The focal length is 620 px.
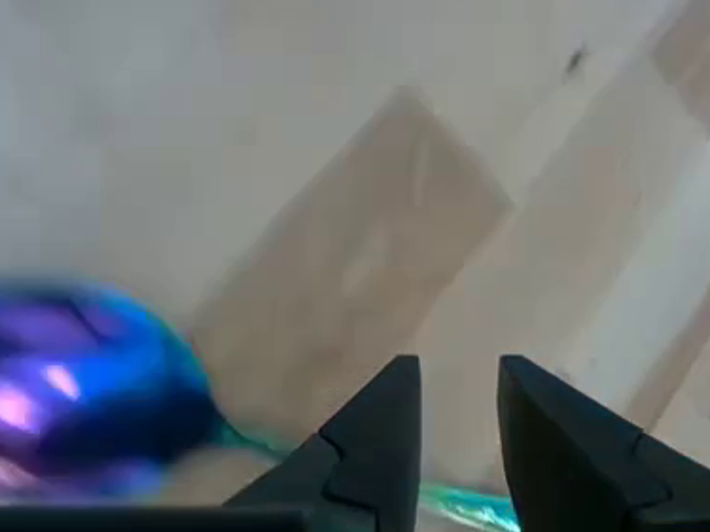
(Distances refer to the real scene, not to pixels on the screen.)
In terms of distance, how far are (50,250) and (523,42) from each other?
0.460ft

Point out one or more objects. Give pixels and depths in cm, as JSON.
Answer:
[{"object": "purple bowl", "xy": [27, 389], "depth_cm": 12.3}, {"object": "handle", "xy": [451, 504], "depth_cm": 16.7}]

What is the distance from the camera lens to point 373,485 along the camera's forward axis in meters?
0.062

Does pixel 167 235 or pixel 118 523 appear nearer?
pixel 118 523

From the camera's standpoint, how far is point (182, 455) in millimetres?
144

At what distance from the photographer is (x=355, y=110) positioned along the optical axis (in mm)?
164

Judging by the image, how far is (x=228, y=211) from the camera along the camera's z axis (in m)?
0.152

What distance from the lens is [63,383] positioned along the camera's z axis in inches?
4.95

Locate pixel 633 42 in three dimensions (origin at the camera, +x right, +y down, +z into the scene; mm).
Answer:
(92, -74, 197)

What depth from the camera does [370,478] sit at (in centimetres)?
6.3

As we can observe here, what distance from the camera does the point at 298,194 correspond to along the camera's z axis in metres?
0.158

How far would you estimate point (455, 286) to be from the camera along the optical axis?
17.1 centimetres

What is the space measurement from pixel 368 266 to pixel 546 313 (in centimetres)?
5.8

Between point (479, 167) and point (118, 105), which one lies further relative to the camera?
point (479, 167)

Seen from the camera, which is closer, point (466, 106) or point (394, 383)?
point (394, 383)

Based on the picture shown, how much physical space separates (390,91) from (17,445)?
4.72 inches

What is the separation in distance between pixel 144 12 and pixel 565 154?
0.122m

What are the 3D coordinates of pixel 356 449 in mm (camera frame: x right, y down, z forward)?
(0, 21, 70)
